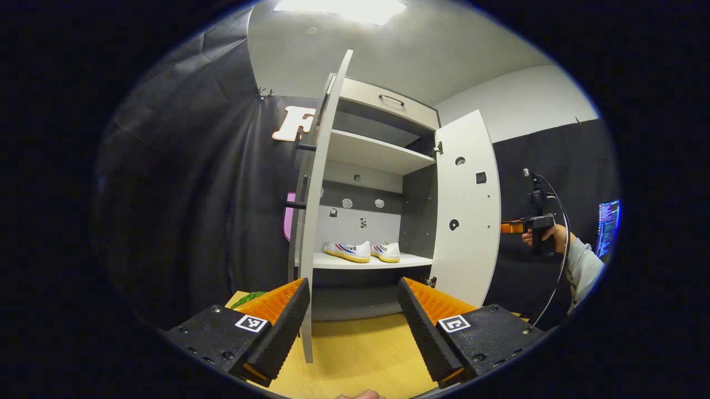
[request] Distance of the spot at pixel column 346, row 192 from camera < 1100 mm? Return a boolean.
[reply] true
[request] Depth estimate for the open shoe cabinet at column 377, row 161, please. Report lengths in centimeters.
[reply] 74.1 cm
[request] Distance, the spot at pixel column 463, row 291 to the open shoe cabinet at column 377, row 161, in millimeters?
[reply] 653 mm
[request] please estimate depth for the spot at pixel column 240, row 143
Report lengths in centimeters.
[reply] 78.2 cm
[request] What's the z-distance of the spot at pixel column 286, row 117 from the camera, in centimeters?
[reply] 90.5 cm
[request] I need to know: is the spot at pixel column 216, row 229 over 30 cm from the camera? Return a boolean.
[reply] true
